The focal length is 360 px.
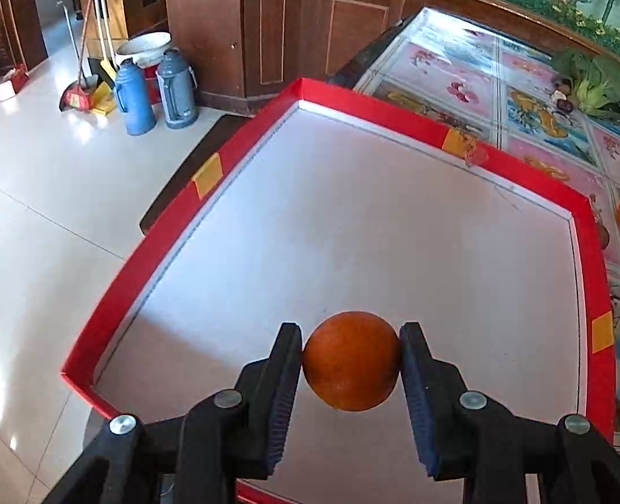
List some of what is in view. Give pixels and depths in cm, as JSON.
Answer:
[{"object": "red-rimmed box", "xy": [591, 234], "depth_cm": 19.6}]

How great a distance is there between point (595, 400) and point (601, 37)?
1.39m

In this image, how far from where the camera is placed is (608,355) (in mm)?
139

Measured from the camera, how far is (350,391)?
0.337 feet

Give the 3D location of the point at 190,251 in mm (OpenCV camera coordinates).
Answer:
(-64, 0, 183)

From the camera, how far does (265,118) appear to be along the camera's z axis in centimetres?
22.7

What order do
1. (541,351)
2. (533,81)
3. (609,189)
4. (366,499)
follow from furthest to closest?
(533,81), (609,189), (541,351), (366,499)

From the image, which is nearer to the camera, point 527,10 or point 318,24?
point 527,10

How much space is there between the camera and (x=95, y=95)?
5.100 feet

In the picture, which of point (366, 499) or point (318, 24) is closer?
point (366, 499)

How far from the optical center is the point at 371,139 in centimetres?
25.2

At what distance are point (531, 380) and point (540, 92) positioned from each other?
419 mm

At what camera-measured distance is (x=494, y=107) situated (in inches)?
12.85

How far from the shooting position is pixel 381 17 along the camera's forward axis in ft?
3.50

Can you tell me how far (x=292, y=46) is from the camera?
1.28m

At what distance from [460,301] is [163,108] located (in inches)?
60.38

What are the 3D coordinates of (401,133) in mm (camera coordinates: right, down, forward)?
(68, -89, 250)

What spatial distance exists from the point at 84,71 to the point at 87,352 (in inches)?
86.67
